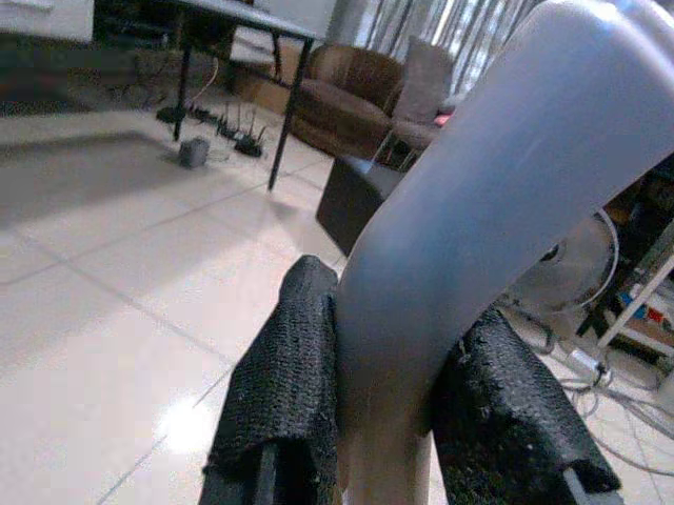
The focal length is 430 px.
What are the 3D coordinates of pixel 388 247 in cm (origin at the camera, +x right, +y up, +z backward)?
(0.8, 0.0, -6.7)

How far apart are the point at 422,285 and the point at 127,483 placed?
0.76 metres

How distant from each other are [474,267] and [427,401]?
0.03 m

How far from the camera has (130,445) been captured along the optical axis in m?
0.69

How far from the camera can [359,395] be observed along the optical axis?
7.2 cm

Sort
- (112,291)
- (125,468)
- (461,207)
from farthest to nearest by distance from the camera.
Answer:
(112,291) → (125,468) → (461,207)

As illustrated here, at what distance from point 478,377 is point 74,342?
0.94m

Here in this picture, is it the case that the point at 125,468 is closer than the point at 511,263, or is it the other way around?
the point at 511,263

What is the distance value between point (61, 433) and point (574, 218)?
82.9cm

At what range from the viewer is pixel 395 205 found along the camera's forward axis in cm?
7.3

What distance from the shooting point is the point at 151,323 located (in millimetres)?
916

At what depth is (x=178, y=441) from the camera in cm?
72.6

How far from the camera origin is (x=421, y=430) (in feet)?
0.25

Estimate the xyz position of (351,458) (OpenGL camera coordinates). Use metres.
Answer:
(0.002, -0.039, -0.080)

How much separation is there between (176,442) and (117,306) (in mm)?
352

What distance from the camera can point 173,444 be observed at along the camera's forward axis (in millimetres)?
719

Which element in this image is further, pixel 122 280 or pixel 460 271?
pixel 122 280

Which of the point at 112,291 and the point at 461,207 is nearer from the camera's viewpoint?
the point at 461,207

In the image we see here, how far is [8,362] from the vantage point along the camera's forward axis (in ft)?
2.45

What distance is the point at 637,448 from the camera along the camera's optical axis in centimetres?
109.3

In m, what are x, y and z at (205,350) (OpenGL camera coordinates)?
(-0.280, -0.217, -0.902)

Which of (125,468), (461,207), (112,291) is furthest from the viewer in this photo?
(112,291)

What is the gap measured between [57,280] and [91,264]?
0.287 ft
